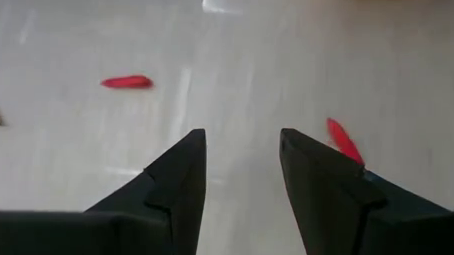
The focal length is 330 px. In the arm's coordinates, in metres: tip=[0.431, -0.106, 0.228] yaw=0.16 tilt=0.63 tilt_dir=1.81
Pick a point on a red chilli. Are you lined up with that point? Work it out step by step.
Red chilli: at (127, 82)
Going straight down, the gripper lands at: (236, 173)
Offset right in the picture ≈ -0.116 m
Offset up in the picture ≈ 0.097 m
Picture right, in the arm's axes = (cos(yaw), sin(yaw)) = (cos(0.16), sin(0.16)) = (0.987, 0.159)
Picture up, in the arm's axes = (-sin(yaw), cos(yaw)) = (-0.159, 0.987)
Move = offset right × picture right + offset up × picture up = -0.116 × (0.987, 0.159) + 0.097 × (-0.159, 0.987) = (-0.130, 0.077) m
Target = tip + move = (0.431, -0.106) + (-0.130, 0.077) = (0.301, -0.029) m
Distance to move = √((-0.130)² + 0.077²) = 0.151 m
Lined up (within 0.02 m)? 0.151 ≥ 0.02, so no
